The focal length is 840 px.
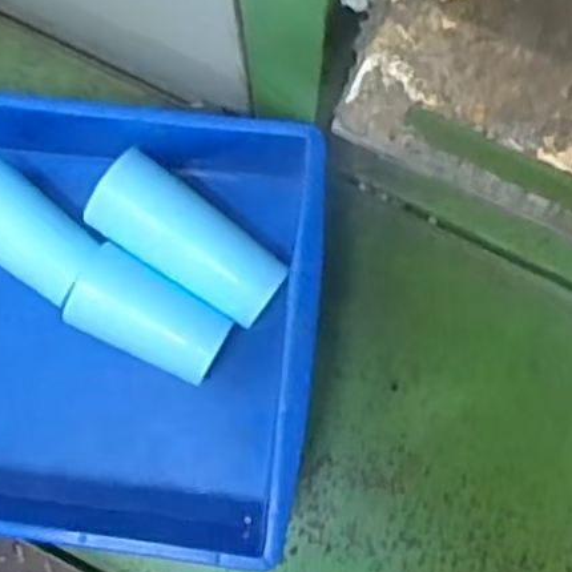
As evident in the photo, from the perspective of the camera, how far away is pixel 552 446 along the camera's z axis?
61.1 cm

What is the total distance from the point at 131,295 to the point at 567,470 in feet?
1.088

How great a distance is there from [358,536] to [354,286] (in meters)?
0.179

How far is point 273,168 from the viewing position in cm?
53.7

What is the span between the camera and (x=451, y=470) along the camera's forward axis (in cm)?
61.0

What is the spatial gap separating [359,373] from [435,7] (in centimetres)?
34.0

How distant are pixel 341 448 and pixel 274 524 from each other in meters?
0.123

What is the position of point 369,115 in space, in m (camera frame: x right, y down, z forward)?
(0.031, -0.064, 0.317)

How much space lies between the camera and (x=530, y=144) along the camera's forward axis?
1.044ft

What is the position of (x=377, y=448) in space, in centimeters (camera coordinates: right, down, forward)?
(6.5, 11.8, 60.9)

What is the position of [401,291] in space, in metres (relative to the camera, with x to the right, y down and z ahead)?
(0.083, 0.005, 0.620)

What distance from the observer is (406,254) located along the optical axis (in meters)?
0.620

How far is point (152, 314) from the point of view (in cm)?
56.3

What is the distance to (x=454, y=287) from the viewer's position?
622 millimetres

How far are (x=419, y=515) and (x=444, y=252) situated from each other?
19.0 centimetres

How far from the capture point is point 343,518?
0.604 m

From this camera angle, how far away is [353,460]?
1.994ft

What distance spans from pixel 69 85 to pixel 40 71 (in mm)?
29
